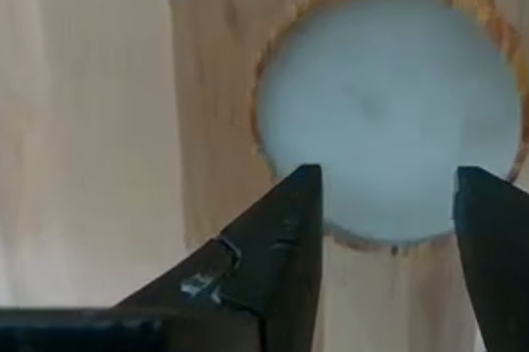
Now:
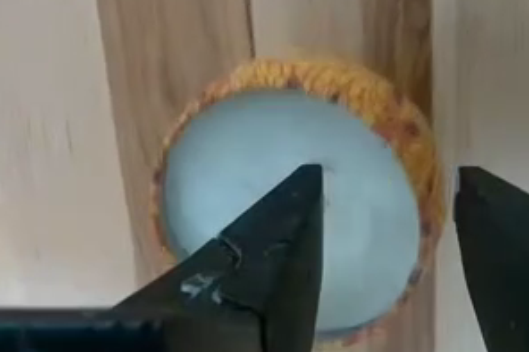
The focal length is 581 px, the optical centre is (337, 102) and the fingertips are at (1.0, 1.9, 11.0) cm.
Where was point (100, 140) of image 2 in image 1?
[159, 68]
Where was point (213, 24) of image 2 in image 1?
out of view
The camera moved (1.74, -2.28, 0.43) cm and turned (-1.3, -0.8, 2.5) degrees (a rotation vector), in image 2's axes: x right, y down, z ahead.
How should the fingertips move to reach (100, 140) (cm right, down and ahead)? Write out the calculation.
In image 1: (159, 68)
Lens distortion: small
Corrected for the turn = (159, 68) rotated by (1.3, 0.8, -2.5) degrees = (166, 63)
Parallax in y = 63 - 140 = -77 px
Pixels from centre = 63 - 102 = -39 px
Depth = (focal length * move down - pixels from centre * move ahead) / parallax = (581 * (-2.28) - (-39) * 0.43) / (-77) = (-1324.68 - (-16.77)) / (-77) = -1307.91 / (-77) = 17.0 cm
Right of the camera = (x - centre x) * depth / focal length = (100 - 337) * 17.0 / 581 = -6.9 cm
Down from the camera = (y - centre y) * depth / focal length = (140 - 102) * 17.0 / 581 = 1.1 cm
From the fingertips = (right, down, depth) - fingertips = (-6.9, 1.1, 17.0) - (1.0, 1.9, 11.0) = (-7.9, -0.8, 6.0) cm
Would closing now pinch that exact spot? no
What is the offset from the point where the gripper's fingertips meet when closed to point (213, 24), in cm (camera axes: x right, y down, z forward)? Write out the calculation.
In image 1: out of view, so can't triangulate
Depth ≈ 14.8 cm
Right of the camera = (x - centre x) * depth / focal length = (213 - 337) * 14.8 / 581 = -3.2 cm
Down from the camera = (y - centre y) * depth / focal length = (24 - 102) * 14.8 / 581 = -2.0 cm
From the fingertips = (right, down, depth) - fingertips = (-3.2, -2.0, 14.8) - (1.0, 1.9, 11.0) = (-4.2, -3.9, 3.8) cm
Would closing now pinch that exact spot? no
